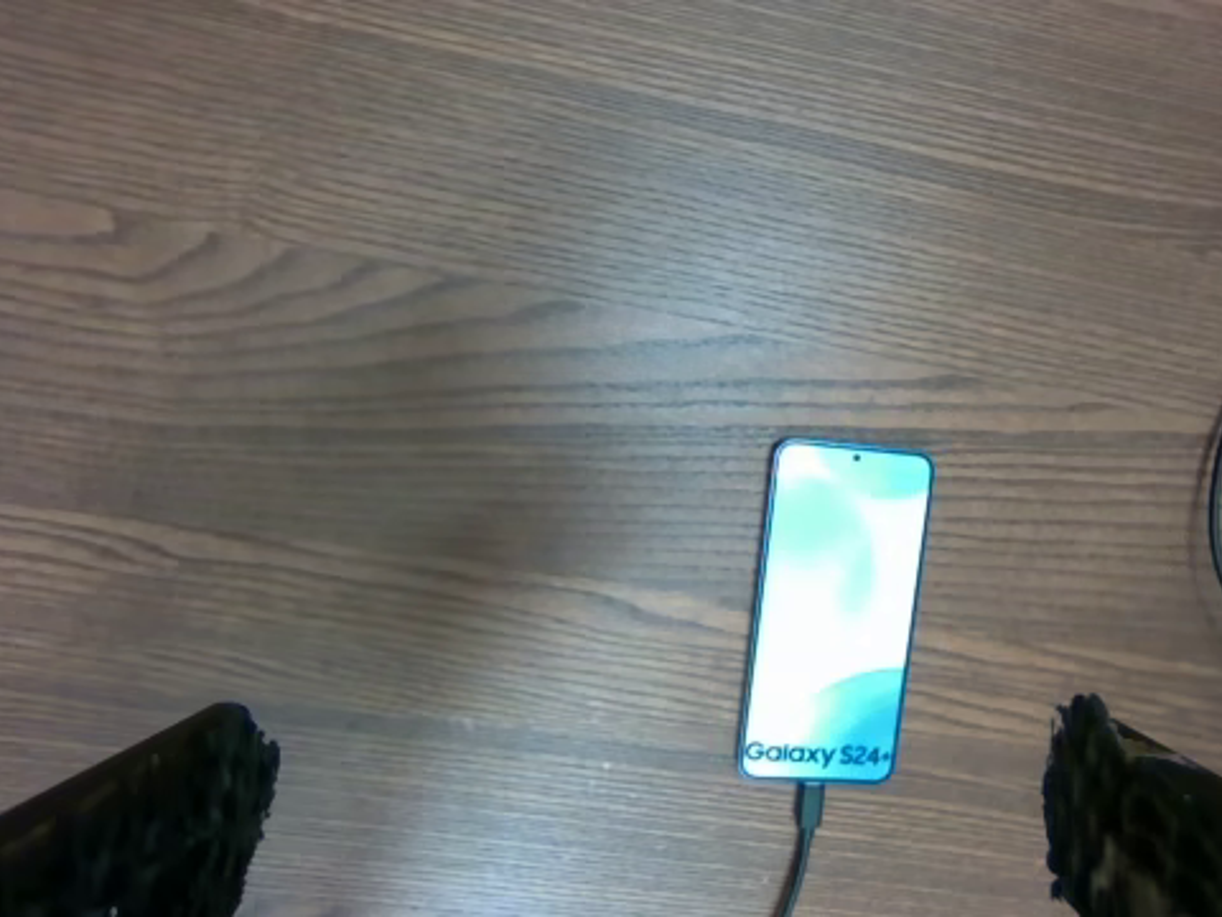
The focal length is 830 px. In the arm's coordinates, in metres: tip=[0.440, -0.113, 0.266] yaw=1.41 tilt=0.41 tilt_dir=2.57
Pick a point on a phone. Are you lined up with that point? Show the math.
Phone: pixel (851, 492)
Where the gripper would land: (561, 485)
Offset right in the picture ≈ 0.129 m
Offset up in the picture ≈ -0.003 m
Picture right, in the arm's axes = (cos(yaw), sin(yaw)) = (cos(1.41), sin(1.41)) = (0.160, 0.987)
Picture up, in the arm's axes = (-sin(yaw), cos(yaw)) = (-0.987, 0.160)
Move = offset right × picture right + offset up × picture up = 0.129 × (0.160, 0.987) + (-0.003) × (-0.987, 0.160) = (0.024, 0.127) m
New position = tip + move = (0.440, -0.113) + (0.024, 0.127) = (0.464, 0.014) m
Length of the move = √(0.024² + 0.127²) = 0.129 m
Lined up (within 0.02 m)? 0.129 ≥ 0.02, so no
